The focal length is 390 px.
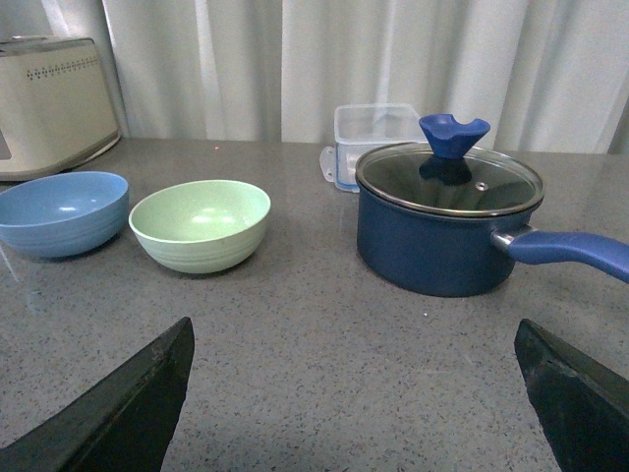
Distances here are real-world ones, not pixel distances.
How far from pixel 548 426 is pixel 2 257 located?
1.631 feet

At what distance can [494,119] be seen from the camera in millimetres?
692

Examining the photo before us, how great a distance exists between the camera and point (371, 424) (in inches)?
9.44

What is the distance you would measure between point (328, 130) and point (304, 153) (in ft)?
0.285

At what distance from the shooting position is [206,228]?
429 mm

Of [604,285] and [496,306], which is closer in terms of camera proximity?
[496,306]

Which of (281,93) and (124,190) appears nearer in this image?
(124,190)

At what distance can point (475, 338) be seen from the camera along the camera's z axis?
302 mm

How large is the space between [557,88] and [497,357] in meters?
0.579

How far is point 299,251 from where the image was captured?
1.348 feet

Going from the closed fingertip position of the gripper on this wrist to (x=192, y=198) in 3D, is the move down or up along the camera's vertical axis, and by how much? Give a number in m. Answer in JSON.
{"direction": "up", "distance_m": 0.069}

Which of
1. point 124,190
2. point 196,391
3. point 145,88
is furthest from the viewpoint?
point 145,88

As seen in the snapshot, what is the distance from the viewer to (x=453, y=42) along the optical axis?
0.655 meters

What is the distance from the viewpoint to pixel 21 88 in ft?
1.694

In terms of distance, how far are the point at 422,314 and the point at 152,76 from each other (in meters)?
0.642

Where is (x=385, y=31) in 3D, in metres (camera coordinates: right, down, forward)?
(0.117, -0.345, 0.641)

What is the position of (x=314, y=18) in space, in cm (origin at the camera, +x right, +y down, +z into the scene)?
(-0.2, -36.1, 63.0)

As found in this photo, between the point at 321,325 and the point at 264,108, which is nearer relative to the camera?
the point at 321,325

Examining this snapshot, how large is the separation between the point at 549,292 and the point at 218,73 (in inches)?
23.91

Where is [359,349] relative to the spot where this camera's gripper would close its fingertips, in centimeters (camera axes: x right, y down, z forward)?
(2.5, 5.9, 19.3)

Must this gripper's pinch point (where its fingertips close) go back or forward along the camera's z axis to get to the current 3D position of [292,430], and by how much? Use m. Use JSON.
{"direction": "forward", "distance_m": 0.137}

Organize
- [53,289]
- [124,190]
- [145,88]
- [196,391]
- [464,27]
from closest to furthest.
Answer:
[196,391] < [53,289] < [124,190] < [464,27] < [145,88]

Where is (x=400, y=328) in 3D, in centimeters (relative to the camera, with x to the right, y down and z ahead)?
(6.8, 7.0, 31.2)

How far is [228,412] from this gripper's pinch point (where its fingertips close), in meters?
0.182

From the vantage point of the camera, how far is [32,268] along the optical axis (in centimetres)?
38.7

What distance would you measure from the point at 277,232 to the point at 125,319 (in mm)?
184

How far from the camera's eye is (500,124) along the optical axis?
71.6 cm
